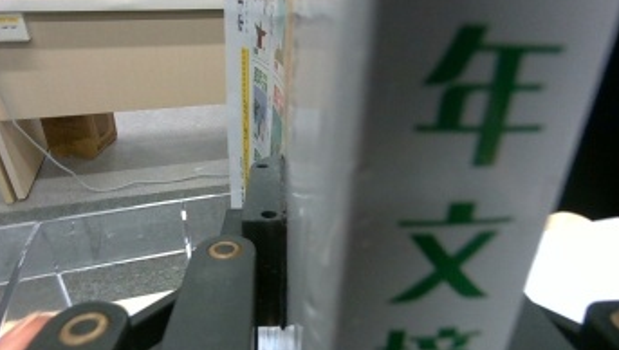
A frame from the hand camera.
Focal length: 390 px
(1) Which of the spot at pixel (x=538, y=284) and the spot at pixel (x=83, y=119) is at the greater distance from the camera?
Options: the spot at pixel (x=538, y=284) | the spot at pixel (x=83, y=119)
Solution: the spot at pixel (x=83, y=119)
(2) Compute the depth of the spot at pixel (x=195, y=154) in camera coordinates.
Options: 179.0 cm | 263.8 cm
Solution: 179.0 cm
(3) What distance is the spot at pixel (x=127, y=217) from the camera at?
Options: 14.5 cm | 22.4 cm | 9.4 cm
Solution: 22.4 cm
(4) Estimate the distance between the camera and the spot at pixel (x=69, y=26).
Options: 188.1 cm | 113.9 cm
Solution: 113.9 cm
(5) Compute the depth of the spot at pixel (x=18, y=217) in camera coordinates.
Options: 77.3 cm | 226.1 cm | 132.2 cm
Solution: 132.2 cm
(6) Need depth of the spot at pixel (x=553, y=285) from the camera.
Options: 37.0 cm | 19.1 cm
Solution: 37.0 cm
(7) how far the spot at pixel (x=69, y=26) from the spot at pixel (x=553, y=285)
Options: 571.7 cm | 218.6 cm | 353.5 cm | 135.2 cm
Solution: 135.2 cm
